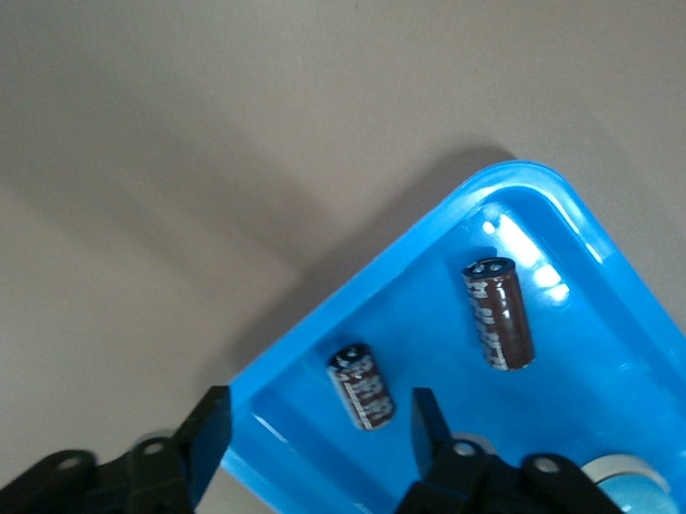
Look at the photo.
- Find the gripper displacement, left-right and up-down in the camera view, that aligns it with the dark maroon capacitor @ 491,281. Tell me briefly.
- I'd say 8.9 cm right and 4.6 cm up.
- Left or right of the gripper: the tray @ 601,391? Tell me briefly.
- right
- How much more must the gripper move forward for its fingers to be level with the tray @ 601,391? Tell me briefly.
- About 10.7 cm along the axis.
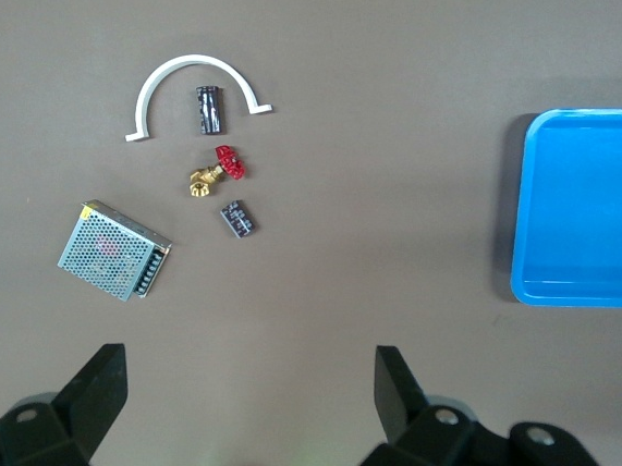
- Find the gripper displacement, left-right and up-down in the camera view, that aligns it with the black component @ 209,101. Tell me briefly.
- I'd say 7.9 cm left and 16.9 cm up.
- How much more must the gripper move forward for its fingers to be level with the black component @ 209,101? Tell me briefly.
- About 40.7 cm along the axis.
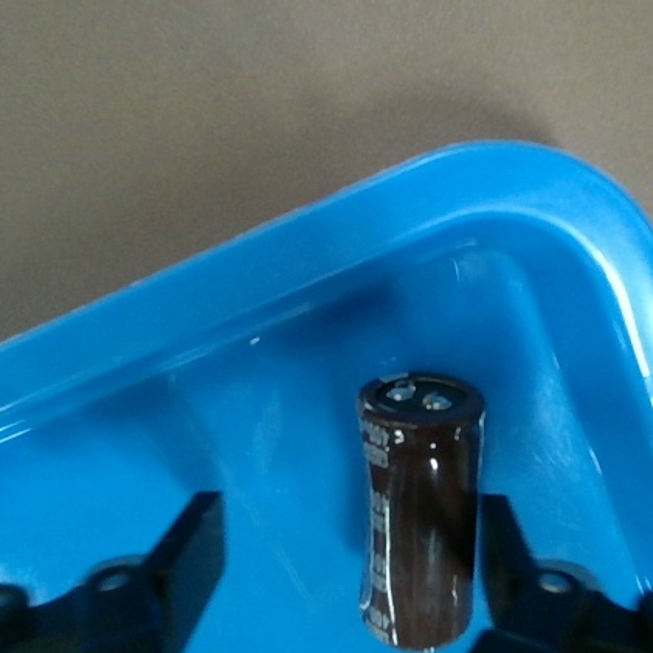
- Find the gripper displacement, left-right and up-down in the camera view, that aligns it with the dark maroon cylindrical electrolytic capacitor @ 419,419. Tell me briefly.
- I'd say 1.7 cm right and 4.2 cm up.
